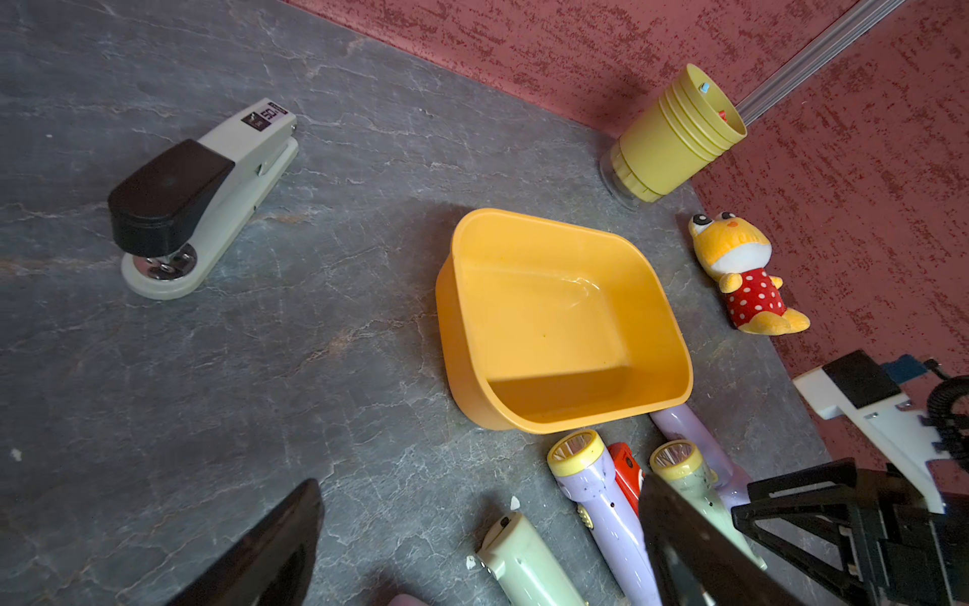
Q: Whats the length of the stapler at (183, 207)
Measure in centimetres.
A: 13.4
Q: What's the depth to the stapler at (183, 207)? Measure in centimetres.
A: 17.1
